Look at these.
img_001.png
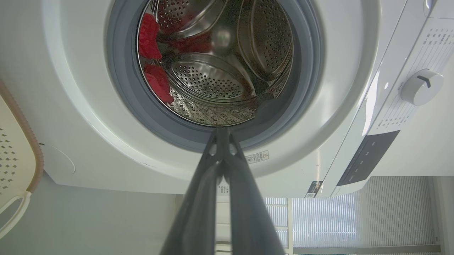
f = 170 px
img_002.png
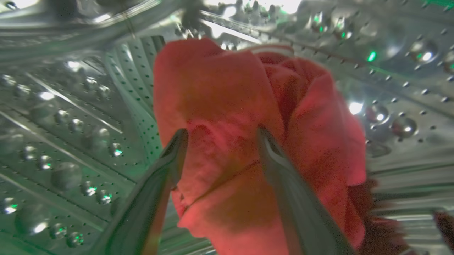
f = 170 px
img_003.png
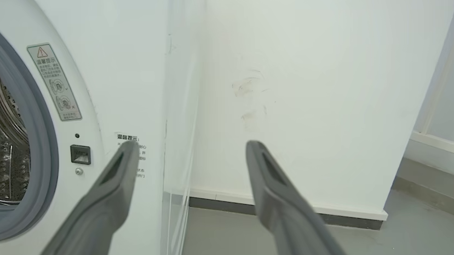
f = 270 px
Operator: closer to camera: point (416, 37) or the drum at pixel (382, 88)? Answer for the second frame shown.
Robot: point (416, 37)
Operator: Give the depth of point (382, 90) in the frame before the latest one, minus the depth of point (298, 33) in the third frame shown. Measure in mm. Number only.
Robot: -611
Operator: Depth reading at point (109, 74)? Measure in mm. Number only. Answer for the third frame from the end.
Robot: 298
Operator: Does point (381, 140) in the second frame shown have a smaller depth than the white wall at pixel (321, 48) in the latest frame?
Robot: Yes.
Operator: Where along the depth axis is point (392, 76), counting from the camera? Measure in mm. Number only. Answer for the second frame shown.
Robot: 211
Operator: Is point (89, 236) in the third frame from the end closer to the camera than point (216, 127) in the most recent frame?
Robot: Yes.
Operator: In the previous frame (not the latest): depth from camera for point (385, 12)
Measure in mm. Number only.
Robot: 192
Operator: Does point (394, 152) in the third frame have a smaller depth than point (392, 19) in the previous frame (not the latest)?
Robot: No.
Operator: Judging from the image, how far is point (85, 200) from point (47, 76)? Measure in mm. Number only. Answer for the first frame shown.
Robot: 518
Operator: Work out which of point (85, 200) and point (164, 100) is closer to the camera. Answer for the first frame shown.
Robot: point (164, 100)
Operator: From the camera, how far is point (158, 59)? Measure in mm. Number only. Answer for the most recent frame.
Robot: 235
